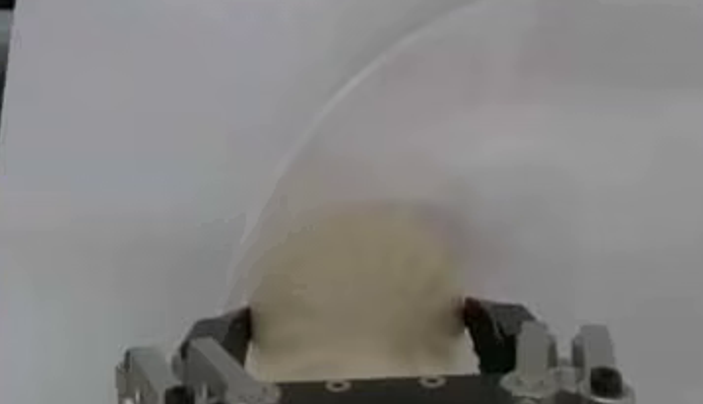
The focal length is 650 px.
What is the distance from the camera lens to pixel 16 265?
10.38 inches

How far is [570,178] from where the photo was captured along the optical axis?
0.252 meters

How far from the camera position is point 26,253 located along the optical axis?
26.4 centimetres

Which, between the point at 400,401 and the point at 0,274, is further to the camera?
the point at 0,274

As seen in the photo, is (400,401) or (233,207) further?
(233,207)

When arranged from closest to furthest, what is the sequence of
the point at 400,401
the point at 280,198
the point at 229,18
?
the point at 400,401
the point at 280,198
the point at 229,18

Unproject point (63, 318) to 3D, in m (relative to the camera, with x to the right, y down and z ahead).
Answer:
(-0.117, 0.047, 0.262)

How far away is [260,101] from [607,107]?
0.447ft

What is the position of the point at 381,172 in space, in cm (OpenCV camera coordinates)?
(1.1, -1.1, 24.7)

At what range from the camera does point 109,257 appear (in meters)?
0.263

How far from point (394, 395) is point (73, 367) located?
15.9 centimetres

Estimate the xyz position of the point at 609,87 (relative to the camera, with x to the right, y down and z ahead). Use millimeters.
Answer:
(98, -44, 249)

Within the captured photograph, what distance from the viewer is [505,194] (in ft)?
0.830

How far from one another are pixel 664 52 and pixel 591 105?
33mm

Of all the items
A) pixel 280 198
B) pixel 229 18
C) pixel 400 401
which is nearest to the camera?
pixel 400 401

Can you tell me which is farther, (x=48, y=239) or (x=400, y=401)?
(x=48, y=239)

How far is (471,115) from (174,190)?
12.3 centimetres

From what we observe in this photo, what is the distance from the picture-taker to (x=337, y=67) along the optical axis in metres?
0.265

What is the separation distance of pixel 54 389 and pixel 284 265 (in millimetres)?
109

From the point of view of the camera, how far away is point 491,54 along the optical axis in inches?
9.64

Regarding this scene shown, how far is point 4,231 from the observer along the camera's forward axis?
265 mm

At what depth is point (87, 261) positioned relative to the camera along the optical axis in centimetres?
26.3

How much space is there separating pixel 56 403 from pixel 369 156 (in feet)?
0.525
